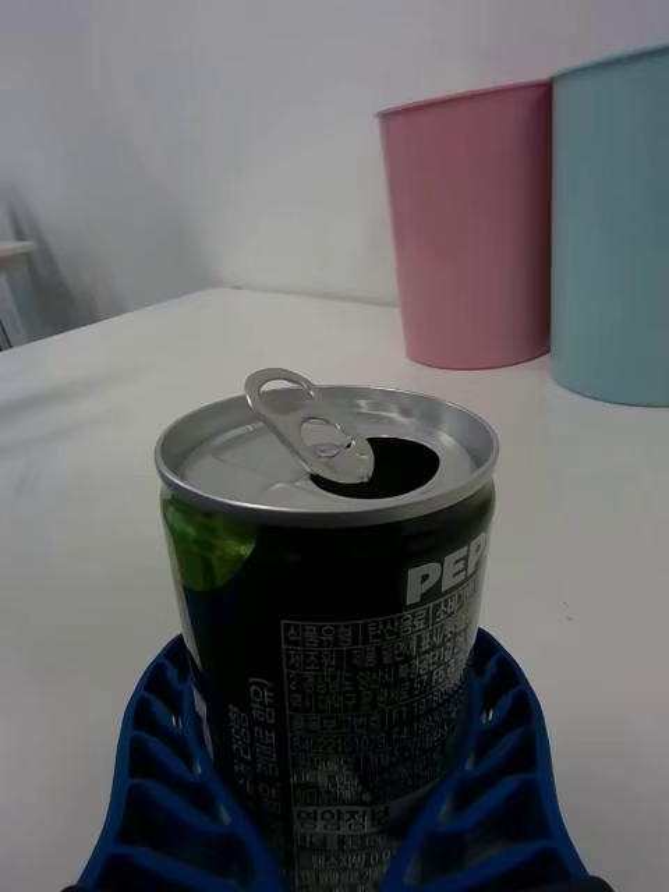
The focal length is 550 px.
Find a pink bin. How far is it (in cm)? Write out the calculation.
Location: (470, 200)
Endpoints: (464, 94), (495, 366)
Apparent span = sqrt((495 - 464)^2 + (366 - 94)^2) = 274 px
Physical span ≈ 21.6 cm
Distance from the camera = focal length * physical span / apparent span = 550 * 21.6 / 274 = 43.4 cm
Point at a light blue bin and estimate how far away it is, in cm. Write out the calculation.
Location: (609, 314)
Endpoints: (610, 59), (610, 400)
Apparent span = 400 - 59 = 341 px
Physical span ≈ 21.6 cm
Distance from the camera = focal length * physical span / apparent span = 550 * 21.6 / 341 = 34.8 cm
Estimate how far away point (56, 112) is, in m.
1.290
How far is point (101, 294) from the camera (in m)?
1.567
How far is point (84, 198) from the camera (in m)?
1.377
